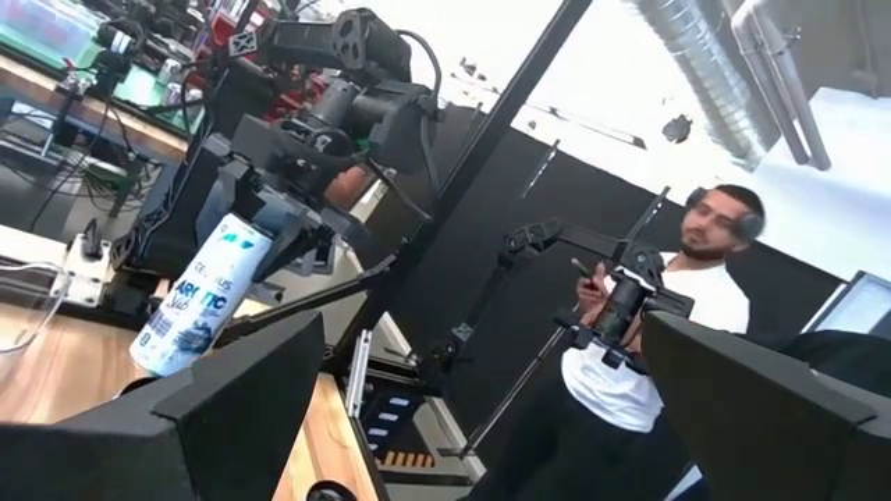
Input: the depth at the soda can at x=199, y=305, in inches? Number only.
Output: 16
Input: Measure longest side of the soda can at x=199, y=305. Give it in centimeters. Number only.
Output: 16
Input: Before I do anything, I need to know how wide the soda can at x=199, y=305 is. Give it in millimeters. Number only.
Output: 58
